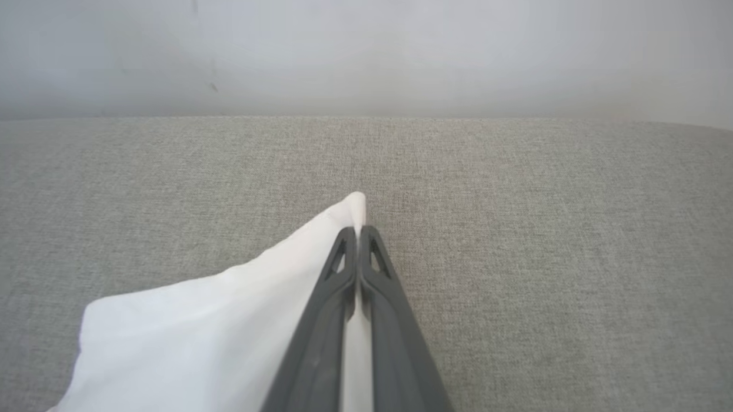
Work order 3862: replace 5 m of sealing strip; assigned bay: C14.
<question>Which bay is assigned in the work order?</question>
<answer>Bay C14</answer>
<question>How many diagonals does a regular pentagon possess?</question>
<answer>Five diagonals</answer>
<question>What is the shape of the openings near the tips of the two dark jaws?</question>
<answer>Narrow and roughly triangular</answer>
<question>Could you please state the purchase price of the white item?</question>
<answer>The photo cannot show its price.</answer>
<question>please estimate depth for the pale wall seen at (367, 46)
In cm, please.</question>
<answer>26.7 centimeters</answer>
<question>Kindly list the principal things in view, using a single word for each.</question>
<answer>Cloth, gripper, upholstery, wall</answer>
